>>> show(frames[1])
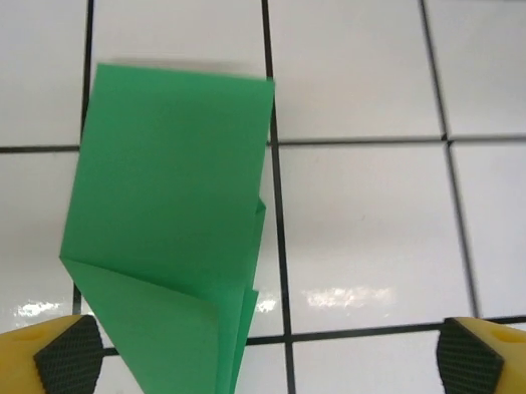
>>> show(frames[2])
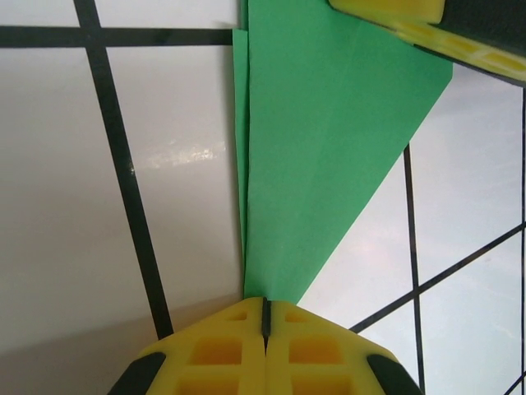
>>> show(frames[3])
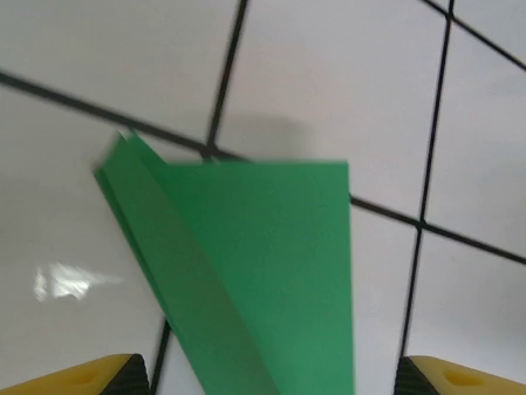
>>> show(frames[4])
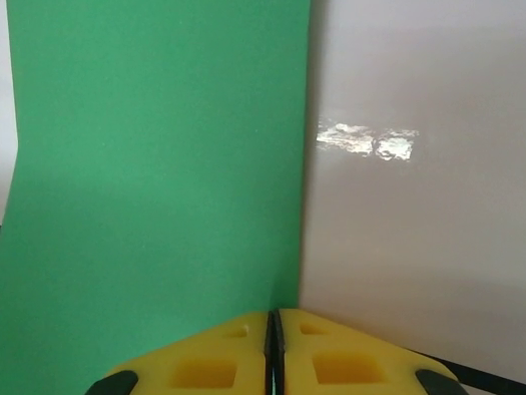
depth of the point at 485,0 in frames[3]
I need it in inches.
It's about 9.1 inches away.

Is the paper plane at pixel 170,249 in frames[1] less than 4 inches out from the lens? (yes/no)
no

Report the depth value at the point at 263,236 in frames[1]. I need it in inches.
That's 8.0 inches.

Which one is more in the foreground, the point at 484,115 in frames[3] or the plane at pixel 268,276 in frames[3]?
That would be the plane at pixel 268,276 in frames[3].

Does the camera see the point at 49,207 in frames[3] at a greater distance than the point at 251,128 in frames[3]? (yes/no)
no

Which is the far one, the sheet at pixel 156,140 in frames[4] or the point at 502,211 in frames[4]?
The sheet at pixel 156,140 in frames[4] is deeper.

